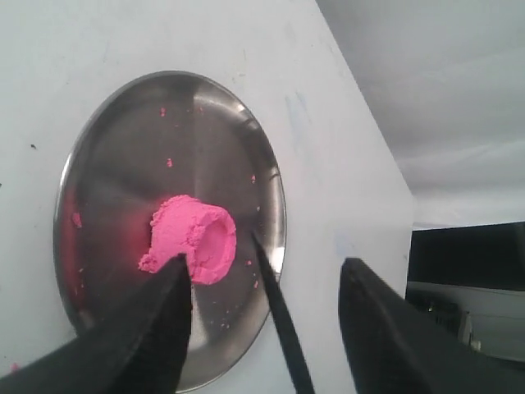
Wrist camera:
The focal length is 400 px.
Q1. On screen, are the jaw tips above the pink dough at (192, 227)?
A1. No.

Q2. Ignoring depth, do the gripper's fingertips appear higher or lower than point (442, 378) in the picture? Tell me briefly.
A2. In the picture, the gripper's fingertips appear higher than point (442, 378).

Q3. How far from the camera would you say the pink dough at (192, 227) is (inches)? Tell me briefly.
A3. It's 12.0 inches away.

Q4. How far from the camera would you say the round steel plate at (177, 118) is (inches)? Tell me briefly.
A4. It's 13.9 inches away.

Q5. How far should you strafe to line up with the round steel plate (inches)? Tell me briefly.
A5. About 3.0 inches left.

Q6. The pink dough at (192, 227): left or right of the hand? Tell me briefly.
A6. Easy: left.

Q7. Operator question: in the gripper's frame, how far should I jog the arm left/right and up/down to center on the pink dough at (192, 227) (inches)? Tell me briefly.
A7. Go 2.1 inches left and 2.7 inches down.

